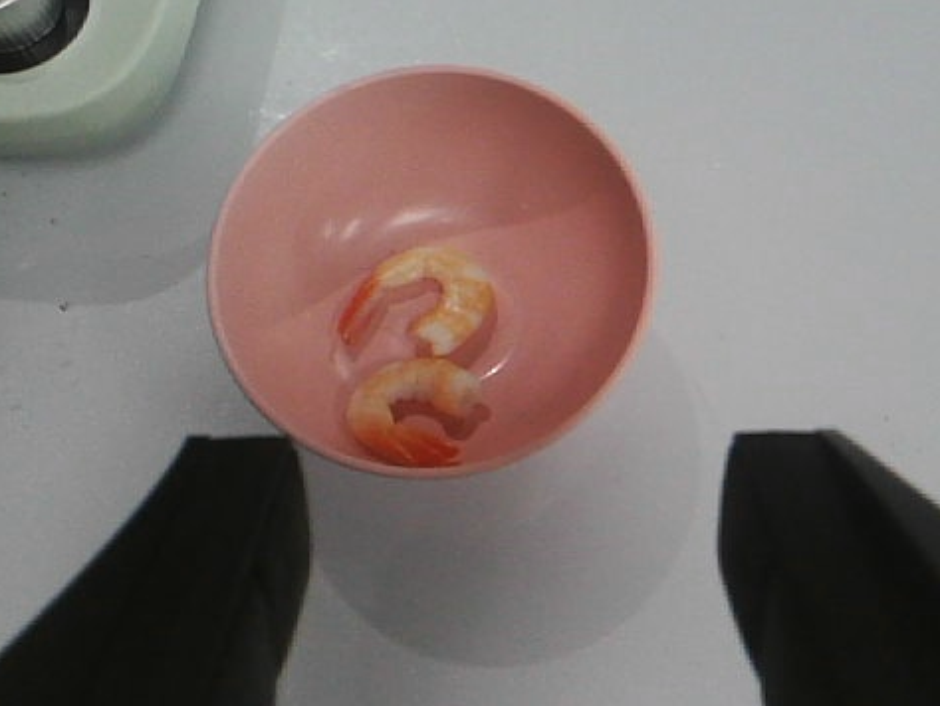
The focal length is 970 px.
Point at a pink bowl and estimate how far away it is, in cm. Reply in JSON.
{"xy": [472, 161], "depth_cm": 34.4}
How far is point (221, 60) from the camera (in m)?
0.399
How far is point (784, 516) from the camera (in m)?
0.096
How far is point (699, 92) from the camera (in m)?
0.390
